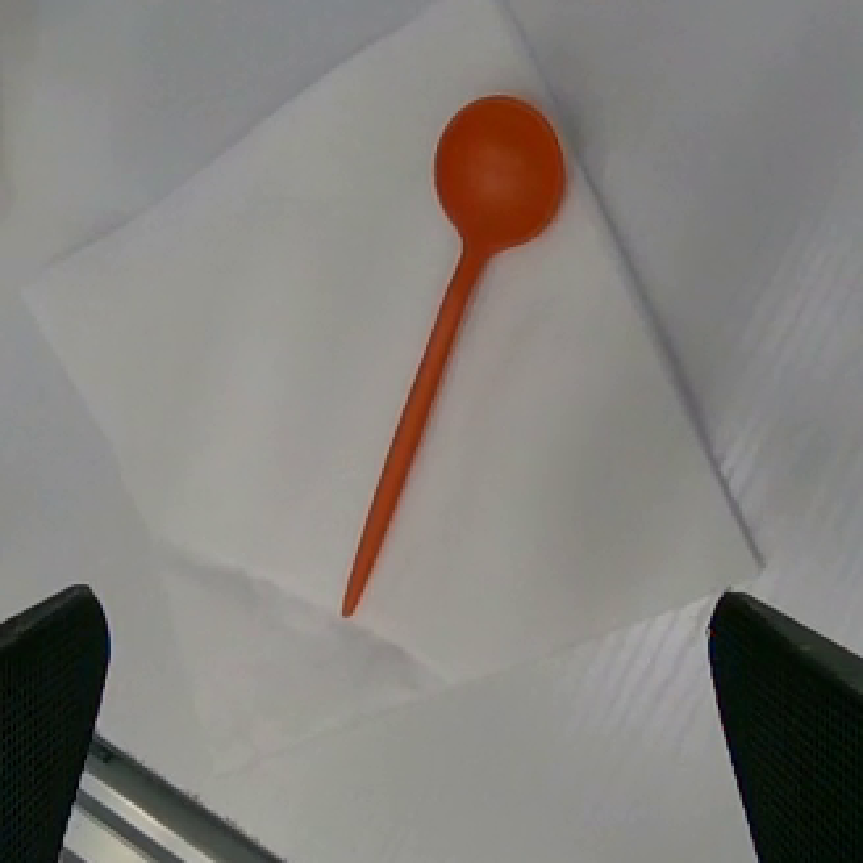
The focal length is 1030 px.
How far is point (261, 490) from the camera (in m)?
0.367
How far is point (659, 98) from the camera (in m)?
0.295
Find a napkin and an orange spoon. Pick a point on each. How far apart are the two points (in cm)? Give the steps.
Napkin: pixel (238, 332), depth ~ 36.2 cm
Orange spoon: pixel (501, 174), depth ~ 29.7 cm
Offset in the image plane ~ 9.4 cm
Depth offset = 36.2 - 29.7 = 6.5 cm
Distance = sqrt(offset in the image plane**2 + depth offset**2) = sqrt(9.4**2 + 6.5**2) = 11.4 cm
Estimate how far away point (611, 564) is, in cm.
31.8
